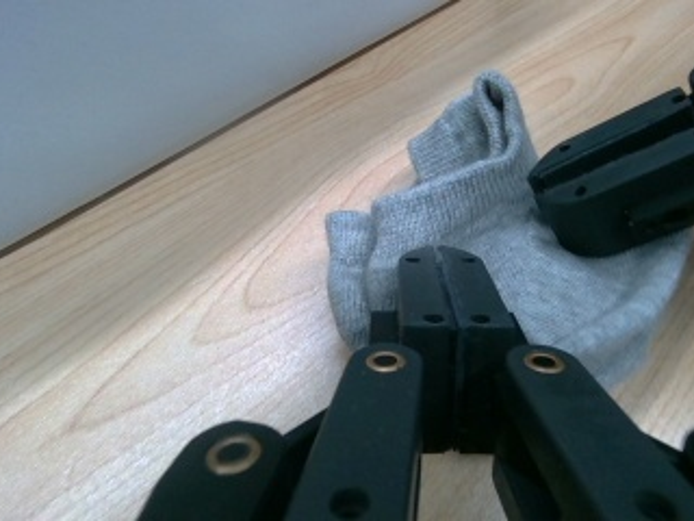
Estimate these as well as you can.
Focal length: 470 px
**How far does the surface at <196, 187> lie from the point of view of this shot?**
It's 15.3cm away.

**What distance separates the surface at <313, 196> from the camera?**
The depth is 15.0cm.

**How far are the surface at <313, 196> and the surface at <309, 385> from each other?**
~6.2cm

**i need the depth for the surface at <584, 300>**
I'd say 9.3cm.

**I'd like to know which is nearer the camera: the surface at <309, 385> or the surface at <480, 320>.**
Going with the surface at <480, 320>.

